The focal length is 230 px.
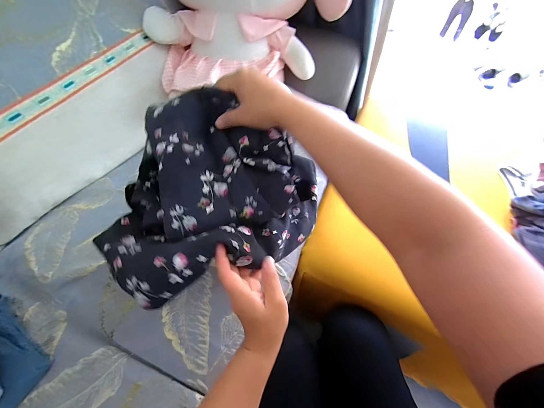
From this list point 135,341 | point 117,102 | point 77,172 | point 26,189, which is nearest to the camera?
point 135,341

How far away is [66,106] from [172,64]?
309mm

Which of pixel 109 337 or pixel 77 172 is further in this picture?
pixel 77 172

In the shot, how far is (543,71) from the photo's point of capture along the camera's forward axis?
4.774 feet

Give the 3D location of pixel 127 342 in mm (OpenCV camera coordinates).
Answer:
(-247, 237, 396)

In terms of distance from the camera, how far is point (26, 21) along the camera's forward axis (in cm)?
49.1

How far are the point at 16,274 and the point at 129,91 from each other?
489mm

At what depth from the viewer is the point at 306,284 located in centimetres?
50.9

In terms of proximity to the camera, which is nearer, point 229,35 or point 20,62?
point 20,62

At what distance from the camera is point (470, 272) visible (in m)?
0.191

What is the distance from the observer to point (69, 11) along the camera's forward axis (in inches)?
21.28

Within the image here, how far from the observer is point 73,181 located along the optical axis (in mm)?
542

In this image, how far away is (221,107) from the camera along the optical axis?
12.71 inches

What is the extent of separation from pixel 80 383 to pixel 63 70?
616 millimetres

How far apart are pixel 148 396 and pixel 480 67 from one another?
258.6 cm

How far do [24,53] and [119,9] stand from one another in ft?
0.873

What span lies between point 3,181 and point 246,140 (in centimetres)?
48.0

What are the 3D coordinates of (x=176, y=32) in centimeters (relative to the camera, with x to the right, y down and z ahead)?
(-27.0, -48.6, 65.8)

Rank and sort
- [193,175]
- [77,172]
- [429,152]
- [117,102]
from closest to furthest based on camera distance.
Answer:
[193,175] < [77,172] < [117,102] < [429,152]

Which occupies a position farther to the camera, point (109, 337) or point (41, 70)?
point (41, 70)

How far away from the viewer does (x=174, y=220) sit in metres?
0.297

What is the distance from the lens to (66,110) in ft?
1.644

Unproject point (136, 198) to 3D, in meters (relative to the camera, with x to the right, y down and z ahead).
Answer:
(-0.190, -0.007, 0.324)
